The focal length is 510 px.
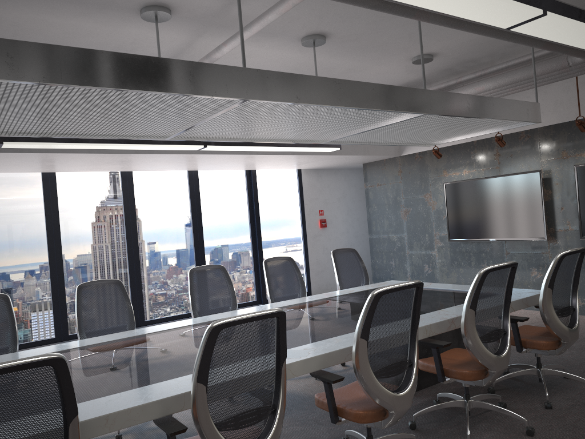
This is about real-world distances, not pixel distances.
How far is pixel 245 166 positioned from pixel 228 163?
0.63m

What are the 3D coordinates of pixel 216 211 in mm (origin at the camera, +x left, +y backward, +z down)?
(1363, -9053, -148)

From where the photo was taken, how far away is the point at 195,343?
354 centimetres

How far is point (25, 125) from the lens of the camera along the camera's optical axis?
10.9 ft

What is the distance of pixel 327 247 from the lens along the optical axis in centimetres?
1033

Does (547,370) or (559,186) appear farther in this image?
(559,186)

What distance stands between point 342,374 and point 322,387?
0.40m

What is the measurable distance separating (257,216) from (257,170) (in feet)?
2.82

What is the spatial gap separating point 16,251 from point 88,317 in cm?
368

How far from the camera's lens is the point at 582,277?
6592 mm

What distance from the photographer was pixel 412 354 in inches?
117

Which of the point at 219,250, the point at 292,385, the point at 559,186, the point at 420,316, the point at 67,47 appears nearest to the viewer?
the point at 67,47

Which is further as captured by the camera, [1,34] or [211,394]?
[1,34]

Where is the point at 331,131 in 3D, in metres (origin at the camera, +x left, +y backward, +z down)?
(-0.34, -4.51, -0.79)

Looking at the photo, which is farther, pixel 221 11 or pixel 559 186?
pixel 559 186

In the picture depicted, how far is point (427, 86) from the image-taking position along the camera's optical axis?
7.42 metres

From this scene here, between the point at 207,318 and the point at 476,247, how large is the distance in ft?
16.3

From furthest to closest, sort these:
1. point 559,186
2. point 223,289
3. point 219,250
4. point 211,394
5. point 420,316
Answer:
point 219,250, point 559,186, point 223,289, point 420,316, point 211,394

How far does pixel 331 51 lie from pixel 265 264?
7.96 ft

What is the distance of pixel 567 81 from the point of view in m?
6.58

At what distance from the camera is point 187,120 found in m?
3.59

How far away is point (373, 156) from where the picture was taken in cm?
873

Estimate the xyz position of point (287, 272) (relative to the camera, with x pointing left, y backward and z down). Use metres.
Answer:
(0.05, -5.54, 0.58)
